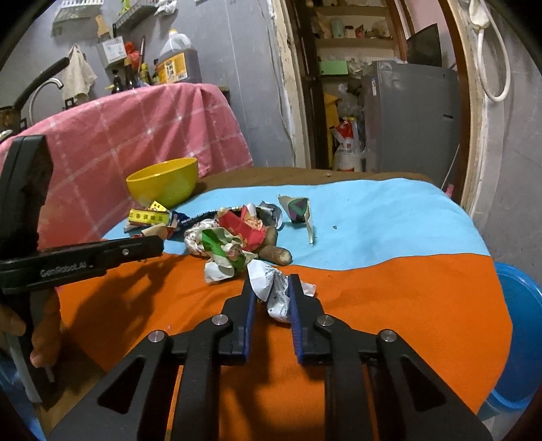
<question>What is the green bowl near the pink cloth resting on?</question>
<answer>The bowl near the pink cloth is yellow, not green, and it is resting on the table.</answer>
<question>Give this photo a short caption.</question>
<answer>Gripper reaching over a pile of crumpled wrappers</answer>
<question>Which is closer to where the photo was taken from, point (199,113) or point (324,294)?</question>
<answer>That's point (324,294).</answer>
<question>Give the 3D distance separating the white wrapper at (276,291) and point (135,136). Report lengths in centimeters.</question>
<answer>Somewhere around 42.2 centimetres.</answer>
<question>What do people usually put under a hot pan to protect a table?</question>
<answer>A trivet or heat-resistant mat</answer>
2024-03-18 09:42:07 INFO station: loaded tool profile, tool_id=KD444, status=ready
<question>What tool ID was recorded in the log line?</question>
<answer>The recorded tool ID was KD444.</answer>
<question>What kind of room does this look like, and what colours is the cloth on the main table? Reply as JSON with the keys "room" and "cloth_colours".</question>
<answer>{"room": "kitchen", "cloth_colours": ["blue", "orange"]}</answer>
